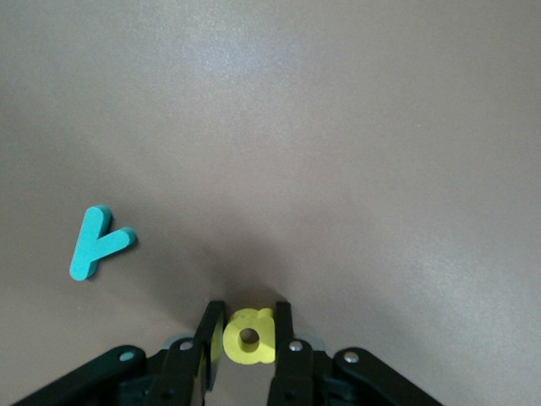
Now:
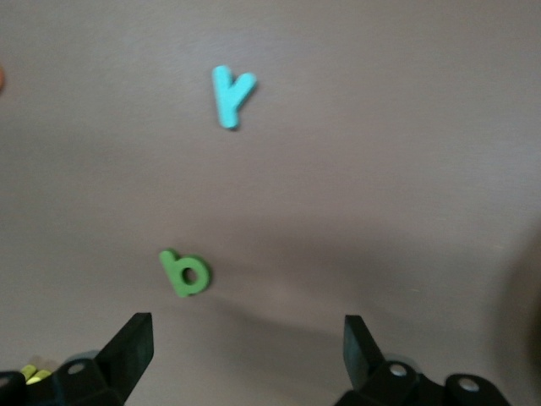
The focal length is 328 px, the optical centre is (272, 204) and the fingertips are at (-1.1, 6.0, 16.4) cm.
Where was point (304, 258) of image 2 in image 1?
out of view
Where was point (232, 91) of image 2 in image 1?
[99, 241]
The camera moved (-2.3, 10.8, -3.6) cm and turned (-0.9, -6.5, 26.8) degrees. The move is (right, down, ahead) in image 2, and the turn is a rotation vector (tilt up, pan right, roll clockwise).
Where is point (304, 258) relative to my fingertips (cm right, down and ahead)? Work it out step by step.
In image 1: out of view, so can't triangulate
Depth ≈ 20.7 cm
Right of the camera = (x − centre x) × depth / focal length = (304 − 272) × 20.7 / 328 = 2.0 cm
Down from the camera = (y − centre y) × depth / focal length = (258 − 204) × 20.7 / 328 = 3.4 cm
From the fingertips = (right, down, depth) − fingertips = (2.0, 3.4, 20.7) − (-1.1, 6.0, 16.4) = (3.1, -2.6, 4.3) cm
Would closing now pinch that exact spot? no
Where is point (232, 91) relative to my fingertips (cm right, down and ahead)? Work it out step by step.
In image 1: (99, 241)
Lens distortion: small
Without the rotation = (99, 241) rotated by (0.9, 6.5, -26.8) degrees = (175, 296)
Parallax in y = 296 − 91 = 205 px
Pixels from centre = 296 − 204 = 92 px
Depth = (focal length × move down − pixels from centre × move ahead) / parallax = (328 × 10.8 − 92 × (-3.6)) / 205 = (3542.4 − (-331.2)) / 205 = 3873.6 / 205 = 18.9 cm
Right of the camera = (x − centre x) × depth / focal length = (232 − 272) × 18.9 / 328 = -2.3 cm
Down from the camera = (y − centre y) × depth / focal length = (91 − 204) × 18.9 / 328 = -6.5 cm
From the fingertips = (right, down, depth) − fingertips = (-2.3, -6.5, 18.9) − (-1.1, 6.0, 16.4) = (-1.2, -12.5, 2.5) cm
Would closing now pinch that exact spot? no
